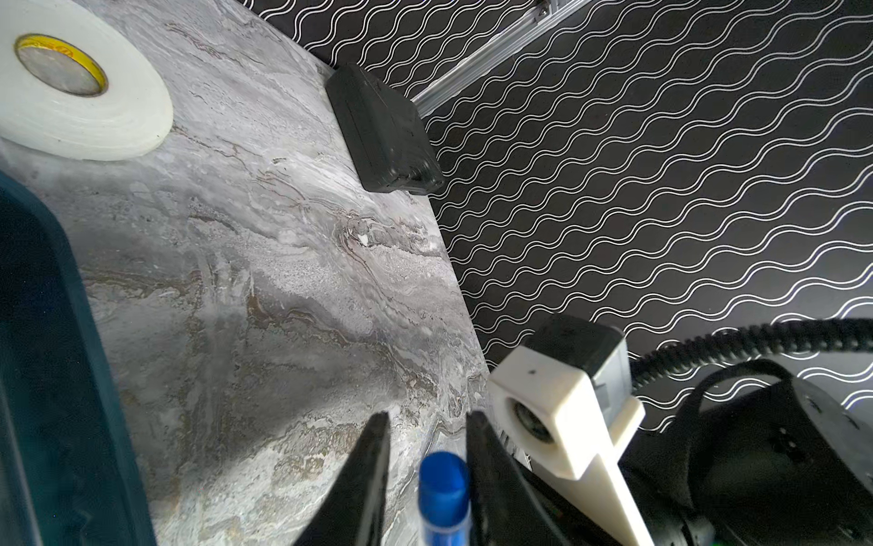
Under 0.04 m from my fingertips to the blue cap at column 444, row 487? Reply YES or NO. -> YES
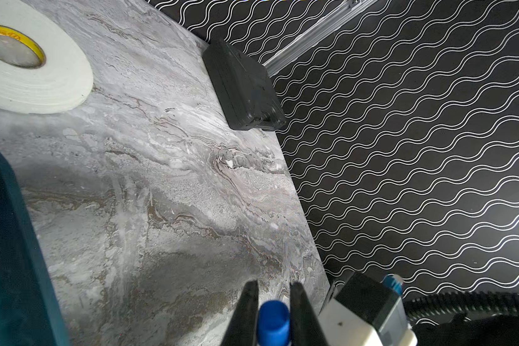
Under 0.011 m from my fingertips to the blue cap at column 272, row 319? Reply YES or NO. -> NO
